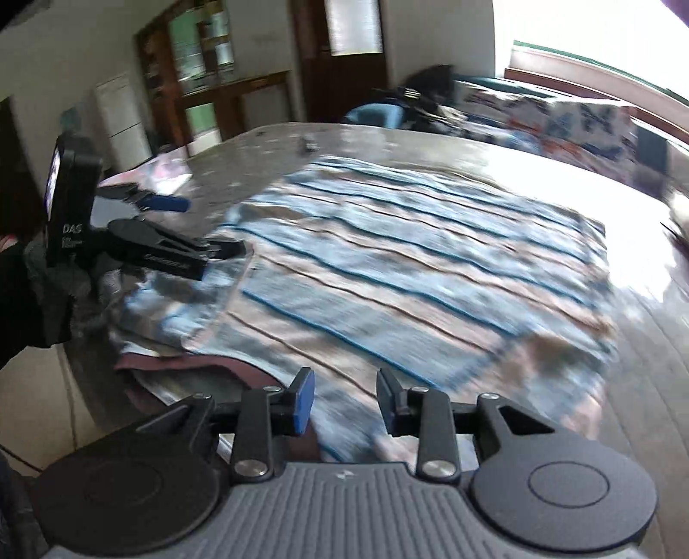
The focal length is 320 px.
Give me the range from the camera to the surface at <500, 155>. About 0.484 m from the camera.
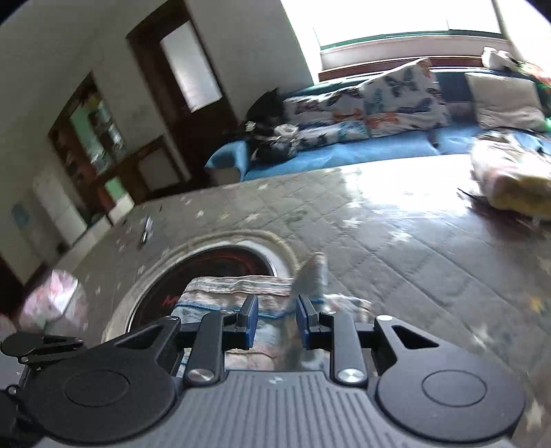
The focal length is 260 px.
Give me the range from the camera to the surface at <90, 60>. About 2.003 m from the camera.
